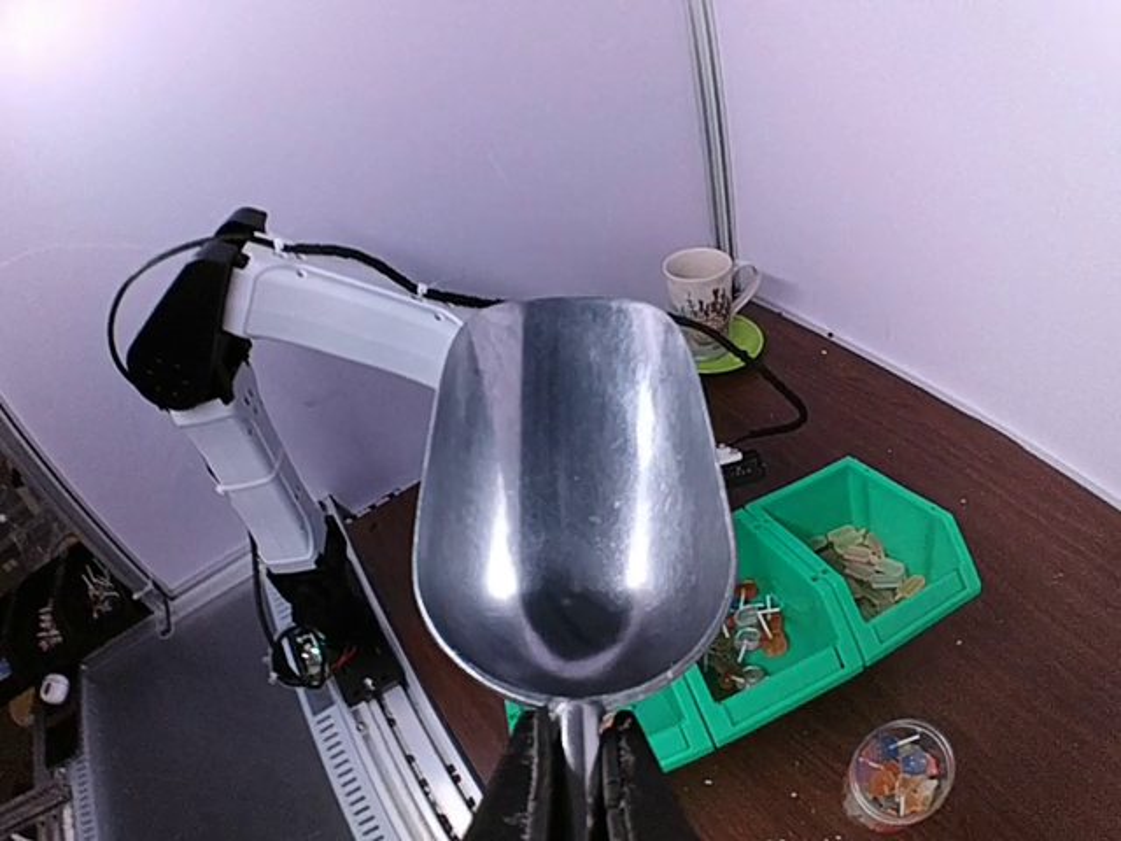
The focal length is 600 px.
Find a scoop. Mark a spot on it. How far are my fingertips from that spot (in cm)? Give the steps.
Where the fingertips would meet: at (579, 735), depth ≈ 9.2 cm
Scoop: at (573, 556), depth ≈ 11.1 cm
Forward = object depth − fingertip depth = 11.1 − 9.2 = 1.9 cm
Right of the fingertips ≈ -0.1 cm
Down from the fingertips ≈ -2.8 cm
Distance = √(forward² + right² + down²) = √(1.9² + (-0.1)² + (-2.8)²) = 3.4 cm
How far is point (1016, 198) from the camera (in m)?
0.486
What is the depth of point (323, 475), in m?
0.758
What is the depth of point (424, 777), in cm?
46.4
